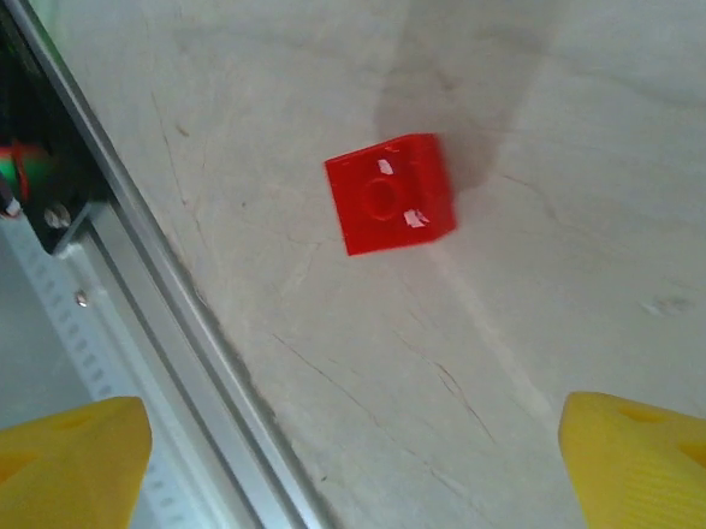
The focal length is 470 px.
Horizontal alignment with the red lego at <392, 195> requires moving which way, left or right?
right
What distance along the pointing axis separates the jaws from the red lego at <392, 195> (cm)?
6.6
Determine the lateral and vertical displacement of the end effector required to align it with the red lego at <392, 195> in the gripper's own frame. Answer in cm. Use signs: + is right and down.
[1.2, -2.2]
